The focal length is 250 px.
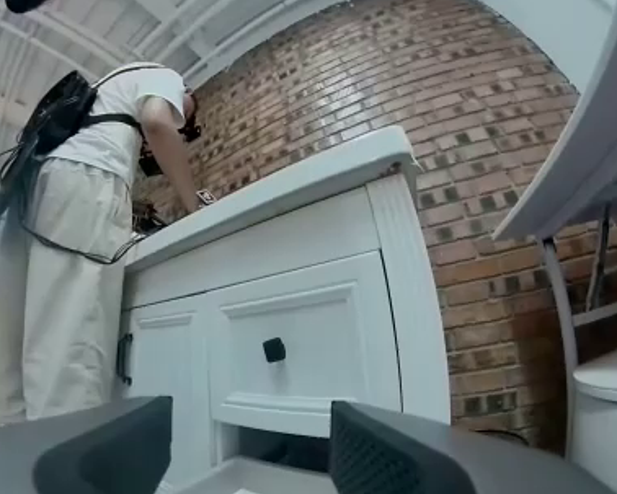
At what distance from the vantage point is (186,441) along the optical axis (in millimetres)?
321

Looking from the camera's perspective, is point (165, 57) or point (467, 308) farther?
point (165, 57)

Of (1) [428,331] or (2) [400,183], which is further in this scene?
(2) [400,183]

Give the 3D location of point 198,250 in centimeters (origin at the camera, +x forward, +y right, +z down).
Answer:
(43.4, -20.6, 0.3)

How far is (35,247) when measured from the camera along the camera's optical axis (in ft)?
1.14

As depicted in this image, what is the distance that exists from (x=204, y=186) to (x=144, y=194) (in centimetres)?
71.7

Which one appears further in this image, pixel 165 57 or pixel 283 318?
pixel 165 57

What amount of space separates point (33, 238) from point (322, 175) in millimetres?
639

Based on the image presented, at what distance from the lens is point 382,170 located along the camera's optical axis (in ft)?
1.04

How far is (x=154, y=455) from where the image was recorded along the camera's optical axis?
0.186ft

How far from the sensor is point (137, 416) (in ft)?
0.18

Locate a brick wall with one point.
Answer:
(474, 113)

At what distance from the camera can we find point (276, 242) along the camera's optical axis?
1.202 ft

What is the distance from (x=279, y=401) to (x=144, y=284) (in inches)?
16.69

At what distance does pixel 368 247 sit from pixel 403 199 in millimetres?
74

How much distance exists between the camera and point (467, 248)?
685mm

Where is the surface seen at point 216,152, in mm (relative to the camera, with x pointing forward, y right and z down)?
(1324, -506, -558)

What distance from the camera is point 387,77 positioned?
0.97 meters
